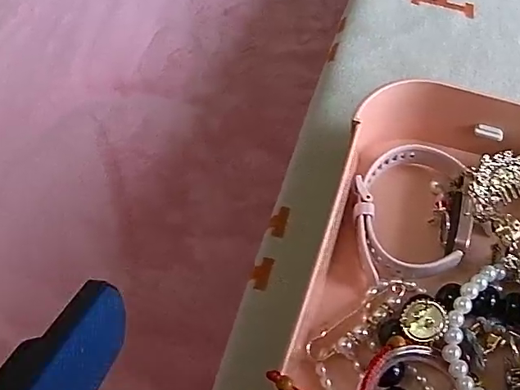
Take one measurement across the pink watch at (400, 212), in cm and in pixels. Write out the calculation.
Physical span ≈ 5.0 cm
Endpoints: (355, 219), (461, 204)
Span in pixels = √((461 − 355)² + (219 − 204)²) = 107 px
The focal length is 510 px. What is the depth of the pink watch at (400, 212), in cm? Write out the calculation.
Depth = focal length × physical span ÷ span in pixels = 510 × 5.0 ÷ 107 = 23.8 cm
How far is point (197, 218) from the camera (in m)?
0.385
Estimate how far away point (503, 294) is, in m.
0.217
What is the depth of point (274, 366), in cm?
20.7
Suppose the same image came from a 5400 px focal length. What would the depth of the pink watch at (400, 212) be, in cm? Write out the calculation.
Depth = focal length × physical span ÷ span in pixels = 5400 × 5.0 ÷ 107 = 252.3 cm
